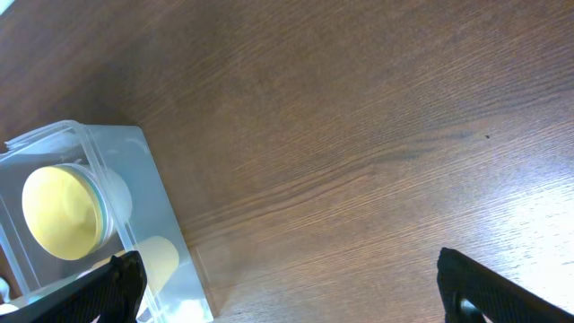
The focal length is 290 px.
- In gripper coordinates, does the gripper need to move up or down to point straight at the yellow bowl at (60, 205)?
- down
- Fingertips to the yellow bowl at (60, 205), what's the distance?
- 0.382 meters
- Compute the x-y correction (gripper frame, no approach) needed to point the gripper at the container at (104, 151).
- 0.194 meters to the left / 0.048 meters down
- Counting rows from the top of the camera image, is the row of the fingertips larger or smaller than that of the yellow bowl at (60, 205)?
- larger
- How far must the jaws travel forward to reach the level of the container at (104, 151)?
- 0.212 meters
